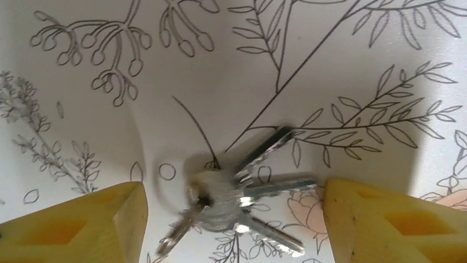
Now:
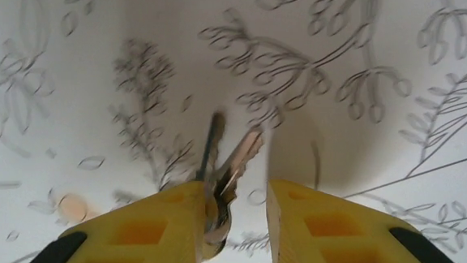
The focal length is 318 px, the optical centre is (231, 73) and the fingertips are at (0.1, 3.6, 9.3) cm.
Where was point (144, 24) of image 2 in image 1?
out of view
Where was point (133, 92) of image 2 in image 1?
[20, 119]
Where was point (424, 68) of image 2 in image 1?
out of view
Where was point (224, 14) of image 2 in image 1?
[35, 15]
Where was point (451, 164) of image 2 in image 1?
[306, 59]
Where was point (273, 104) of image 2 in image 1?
[120, 77]
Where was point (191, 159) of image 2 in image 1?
[95, 159]
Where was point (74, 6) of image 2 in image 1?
out of view
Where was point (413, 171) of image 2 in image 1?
[279, 83]
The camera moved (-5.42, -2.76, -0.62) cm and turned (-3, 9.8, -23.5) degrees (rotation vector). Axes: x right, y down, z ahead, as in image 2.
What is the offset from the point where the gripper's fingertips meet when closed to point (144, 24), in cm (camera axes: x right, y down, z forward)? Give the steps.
Same point in image 1: out of view, so can't triangulate
Estimated depth ≈ 8.6 cm
Right of the camera = (x - centre x) * depth / focal length = (144 - 231) * 8.6 / 318 = -2.4 cm
Down from the camera = (y - centre y) * depth / focal length = (24 - 73) * 8.6 / 318 = -1.3 cm
Offset = (right, down, depth) - fingertips = (-2.4, -1.3, 8.6) - (0.1, 3.6, 9.3) = (-2.5, -4.9, -0.7) cm
Between the fingers? no
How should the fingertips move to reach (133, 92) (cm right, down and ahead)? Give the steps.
Same point in image 1: (20, 119)
Lens distortion: small
Corrected for the turn = (20, 119) rotated by (3, -9.8, 23.5) degrees = (-66, -5)
Disparity in x = -66 - 133 = -199 px
Pixels from centre = -66 - 231 = -297 px
Depth = (focal length * move right - pixels from centre * move ahead) / disparity = (318 * (-5.42) - (-297) * (-0.62)) / (-199) = (-1723.56 - 184.14) / (-199) = -1907.7 / (-199) = 9.6 cm
Right of the camera = (x - centre x) * depth / focal length = (133 - 231) * 9.6 / 318 = -3.0 cm
Down from the camera = (y - centre y) * depth / focal length = (92 - 73) * 9.6 / 318 = 0.6 cm
Offset = (right, down, depth) - fingertips = (-3.0, 0.6, 9.6) - (0.1, 3.6, 9.3) = (-3.1, -3.0, 0.3) cm
Between the fingers? no
